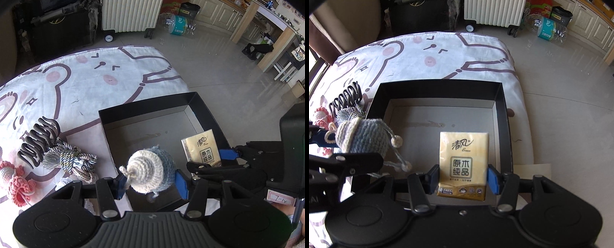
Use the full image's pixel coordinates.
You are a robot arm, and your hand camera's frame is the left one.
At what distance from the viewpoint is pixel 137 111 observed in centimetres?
25.5

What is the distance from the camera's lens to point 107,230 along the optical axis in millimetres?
49

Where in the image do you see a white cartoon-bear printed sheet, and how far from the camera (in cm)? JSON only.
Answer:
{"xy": [85, 76], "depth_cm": 32.0}

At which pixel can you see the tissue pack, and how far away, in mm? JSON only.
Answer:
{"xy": [201, 148], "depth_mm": 214}

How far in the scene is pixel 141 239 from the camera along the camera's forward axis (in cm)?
4.5

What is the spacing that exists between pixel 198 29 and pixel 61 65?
1.418 metres

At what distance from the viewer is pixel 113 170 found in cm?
24.2

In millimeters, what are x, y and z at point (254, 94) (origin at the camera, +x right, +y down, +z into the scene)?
(741, -325, 798)

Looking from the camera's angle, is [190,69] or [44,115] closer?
[44,115]

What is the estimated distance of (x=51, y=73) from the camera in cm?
30.1

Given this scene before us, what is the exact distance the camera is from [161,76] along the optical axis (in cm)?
37.0

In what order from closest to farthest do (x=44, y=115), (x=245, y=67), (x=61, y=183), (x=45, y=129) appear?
1. (x=61, y=183)
2. (x=45, y=129)
3. (x=44, y=115)
4. (x=245, y=67)

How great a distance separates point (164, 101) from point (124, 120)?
0.084m

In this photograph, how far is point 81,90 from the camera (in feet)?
0.977

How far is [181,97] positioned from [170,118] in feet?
0.188

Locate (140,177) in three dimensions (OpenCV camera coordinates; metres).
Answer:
(-0.011, 0.035, 0.128)

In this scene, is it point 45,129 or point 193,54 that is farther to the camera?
point 193,54

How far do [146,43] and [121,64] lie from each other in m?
0.545

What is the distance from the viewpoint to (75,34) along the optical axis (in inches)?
20.09
